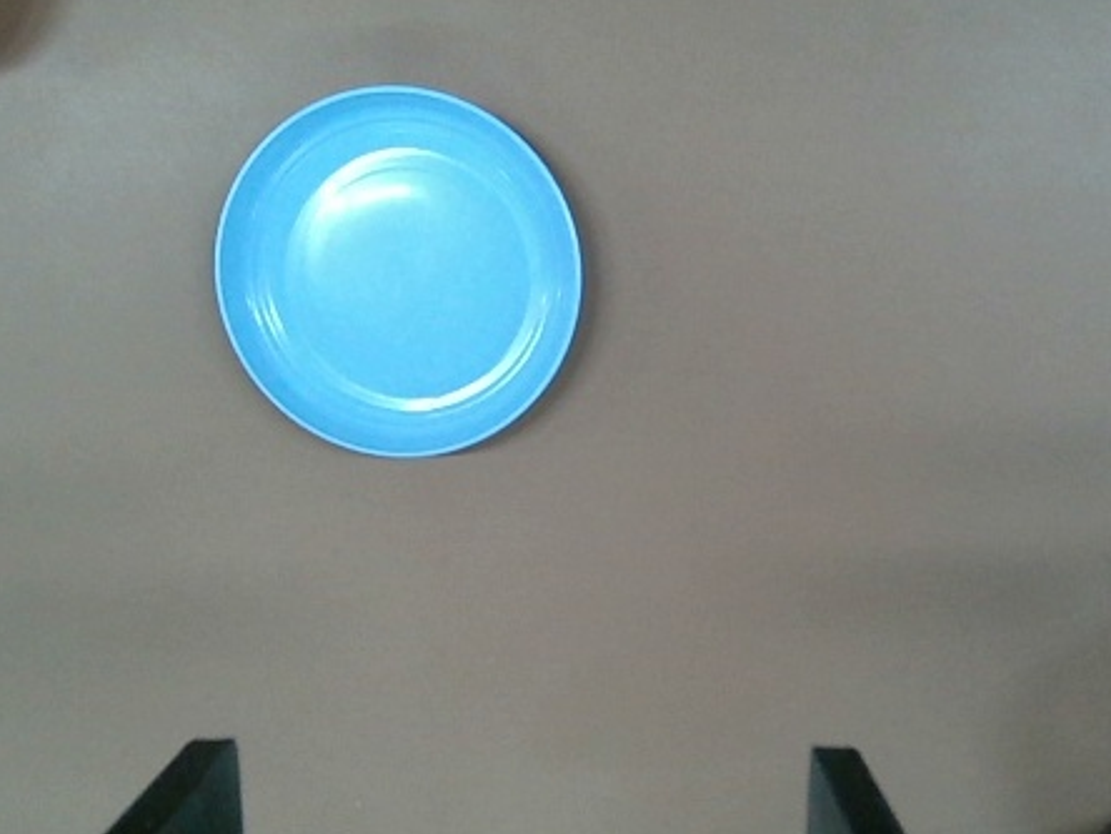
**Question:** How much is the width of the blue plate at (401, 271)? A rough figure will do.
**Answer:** around 20 centimetres

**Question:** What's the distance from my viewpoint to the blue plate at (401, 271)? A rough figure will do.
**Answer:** around 54 centimetres

